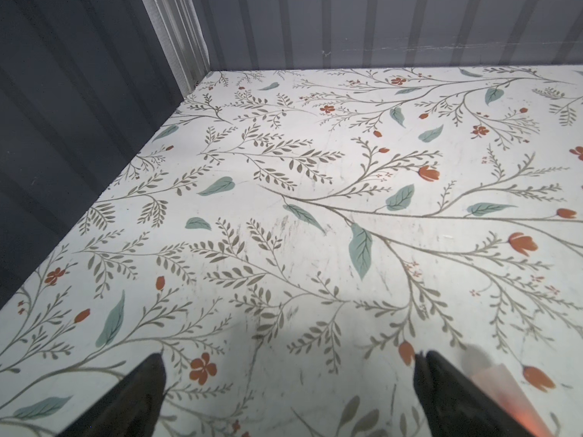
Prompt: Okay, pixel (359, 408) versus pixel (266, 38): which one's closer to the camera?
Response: pixel (359, 408)

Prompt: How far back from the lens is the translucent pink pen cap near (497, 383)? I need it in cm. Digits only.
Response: 12.0

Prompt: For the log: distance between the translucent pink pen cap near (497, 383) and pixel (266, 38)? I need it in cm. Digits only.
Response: 42.8

